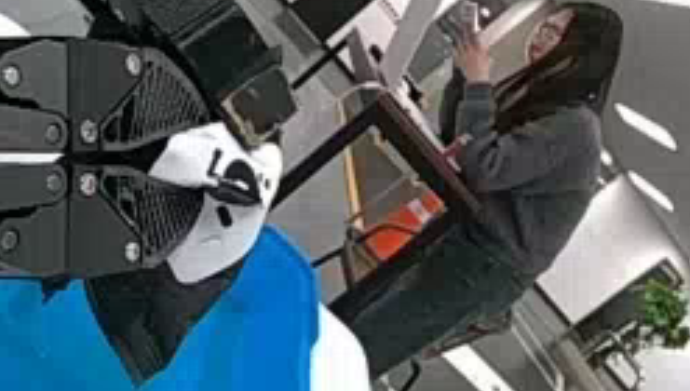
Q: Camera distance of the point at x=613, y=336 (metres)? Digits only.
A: 6.6
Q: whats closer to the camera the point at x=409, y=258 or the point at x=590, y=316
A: point at x=409, y=258
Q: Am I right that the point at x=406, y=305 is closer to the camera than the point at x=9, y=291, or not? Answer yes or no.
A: no
